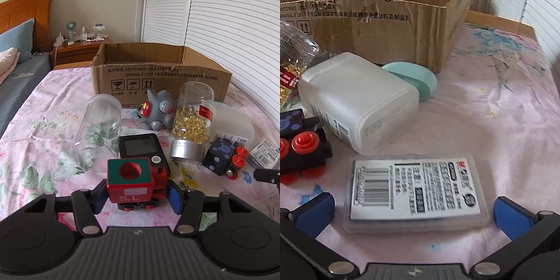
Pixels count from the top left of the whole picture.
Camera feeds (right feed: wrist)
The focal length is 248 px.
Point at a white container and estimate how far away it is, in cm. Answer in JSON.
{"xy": [357, 101], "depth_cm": 16.3}
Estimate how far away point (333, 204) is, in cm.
13.9
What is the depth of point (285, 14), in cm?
23.9
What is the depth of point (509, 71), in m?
0.274
